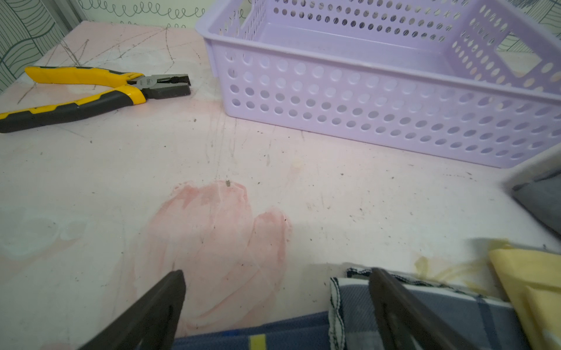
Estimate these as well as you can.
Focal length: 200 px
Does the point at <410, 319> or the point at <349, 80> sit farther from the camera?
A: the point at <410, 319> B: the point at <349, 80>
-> B: the point at <349, 80>
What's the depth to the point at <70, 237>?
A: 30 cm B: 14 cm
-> B: 14 cm
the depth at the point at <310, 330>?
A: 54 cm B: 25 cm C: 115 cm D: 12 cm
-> D: 12 cm
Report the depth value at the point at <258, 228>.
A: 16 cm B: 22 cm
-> A: 16 cm
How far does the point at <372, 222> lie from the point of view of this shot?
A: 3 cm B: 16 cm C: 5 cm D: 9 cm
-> B: 16 cm
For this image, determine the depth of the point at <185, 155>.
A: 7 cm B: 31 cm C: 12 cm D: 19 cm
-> D: 19 cm
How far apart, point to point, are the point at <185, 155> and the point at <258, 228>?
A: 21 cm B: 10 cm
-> B: 10 cm
